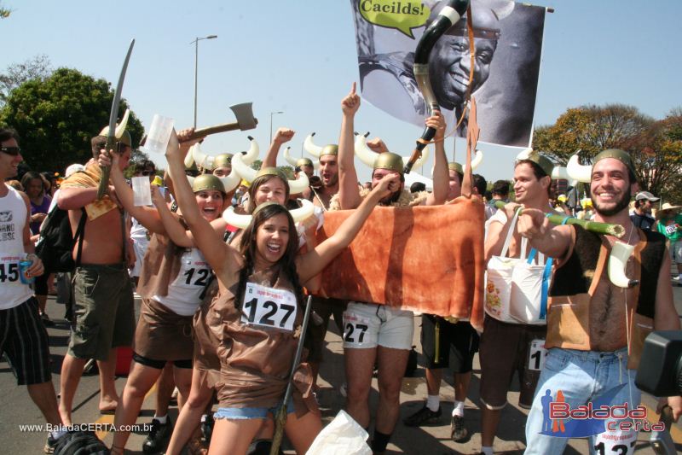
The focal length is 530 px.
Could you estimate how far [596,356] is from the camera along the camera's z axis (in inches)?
99.7

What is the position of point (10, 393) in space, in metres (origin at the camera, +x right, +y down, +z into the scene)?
(-2.95, 1.49, 4.71)

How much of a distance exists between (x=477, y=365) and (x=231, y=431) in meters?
4.22

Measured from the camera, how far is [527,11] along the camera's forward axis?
4.39m

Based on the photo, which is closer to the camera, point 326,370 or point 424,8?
point 424,8

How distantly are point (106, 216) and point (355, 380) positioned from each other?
230cm

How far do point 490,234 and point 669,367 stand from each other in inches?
85.9

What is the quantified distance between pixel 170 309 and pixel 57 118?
32.2 metres

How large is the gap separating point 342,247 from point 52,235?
2.36 m

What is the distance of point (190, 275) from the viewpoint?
3430 mm

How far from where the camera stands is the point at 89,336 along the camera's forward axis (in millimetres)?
3906

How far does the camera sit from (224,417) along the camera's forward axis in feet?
8.63

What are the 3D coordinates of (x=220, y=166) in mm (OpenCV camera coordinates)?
(-1451, -728, 6344)

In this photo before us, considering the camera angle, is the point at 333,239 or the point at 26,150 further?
the point at 26,150

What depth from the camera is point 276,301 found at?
2.82 m

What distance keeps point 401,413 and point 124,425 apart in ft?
7.75

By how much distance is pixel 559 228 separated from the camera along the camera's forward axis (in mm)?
2627

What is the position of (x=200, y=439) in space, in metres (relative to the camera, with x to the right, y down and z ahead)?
(-0.96, 1.45, 3.61)

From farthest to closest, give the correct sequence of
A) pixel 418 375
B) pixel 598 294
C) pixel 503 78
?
pixel 418 375 > pixel 503 78 > pixel 598 294

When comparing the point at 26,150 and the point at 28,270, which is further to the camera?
the point at 26,150

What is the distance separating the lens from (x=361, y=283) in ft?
11.5

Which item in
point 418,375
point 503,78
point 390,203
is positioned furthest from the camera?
point 418,375

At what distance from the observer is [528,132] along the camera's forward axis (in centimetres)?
413
